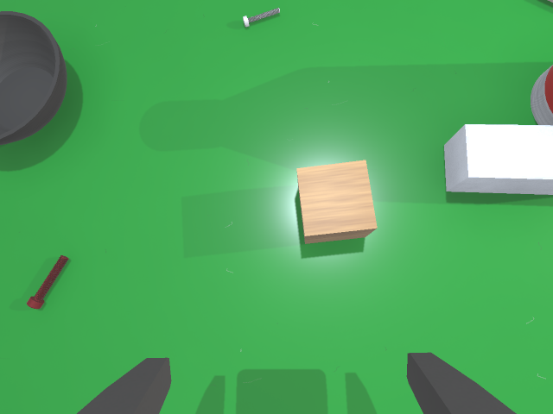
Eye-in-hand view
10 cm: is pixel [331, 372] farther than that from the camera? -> Yep
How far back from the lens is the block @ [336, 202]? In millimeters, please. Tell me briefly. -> Looking through the camera, the block @ [336, 202] is about 198 mm away.
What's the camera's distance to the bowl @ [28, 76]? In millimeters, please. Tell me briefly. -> The bowl @ [28, 76] sits 278 mm from the camera.
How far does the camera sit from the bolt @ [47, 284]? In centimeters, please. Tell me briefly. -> In camera coordinates, the bolt @ [47, 284] has a depth of 23.7 cm.
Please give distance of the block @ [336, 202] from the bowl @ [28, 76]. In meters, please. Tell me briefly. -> The direct distance between the block @ [336, 202] and the bowl @ [28, 76] works out to 0.270 m.
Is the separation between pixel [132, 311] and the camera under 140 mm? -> Nope
